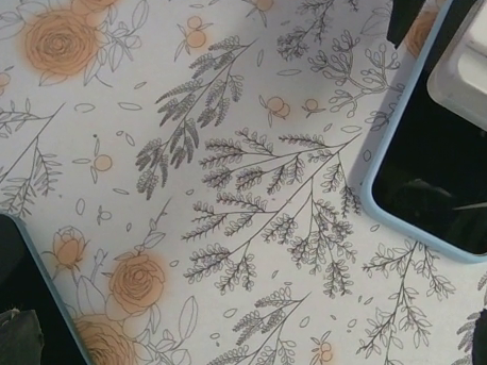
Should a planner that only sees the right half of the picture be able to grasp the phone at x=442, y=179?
yes

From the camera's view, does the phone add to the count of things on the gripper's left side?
no

